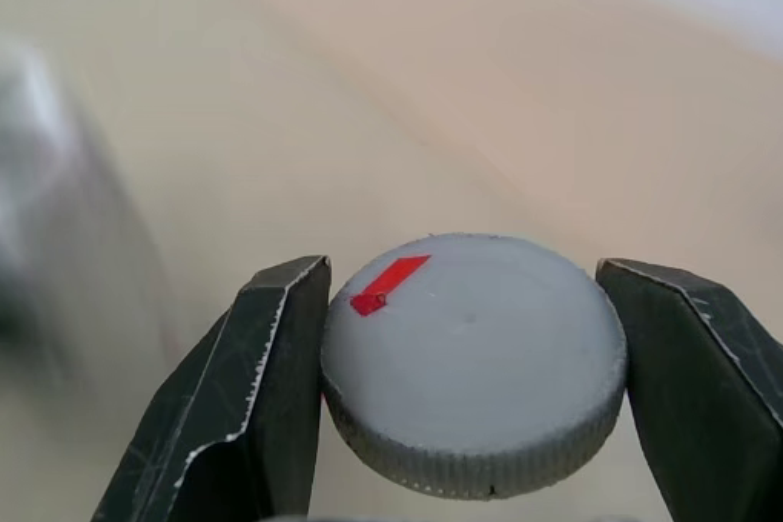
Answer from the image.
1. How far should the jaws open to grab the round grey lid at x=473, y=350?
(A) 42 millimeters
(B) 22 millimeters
A
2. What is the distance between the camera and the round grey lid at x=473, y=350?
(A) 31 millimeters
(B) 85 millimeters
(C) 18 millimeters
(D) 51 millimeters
B
